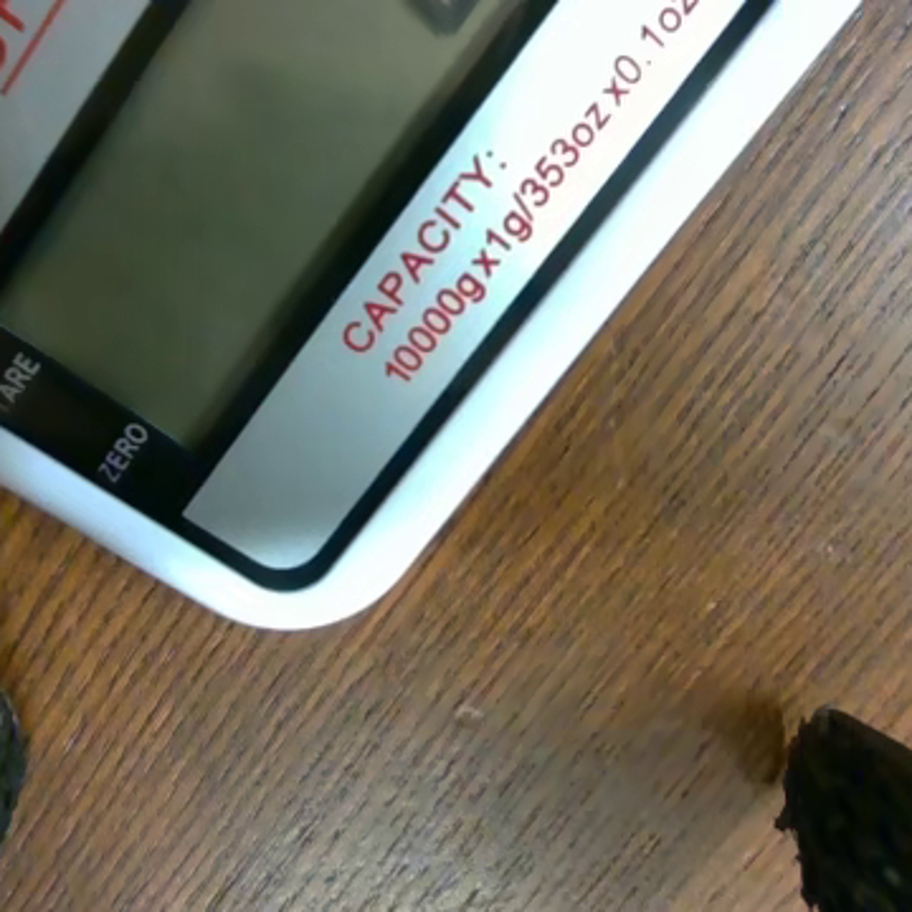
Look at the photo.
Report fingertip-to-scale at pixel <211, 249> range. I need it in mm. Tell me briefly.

About 60 millimeters.

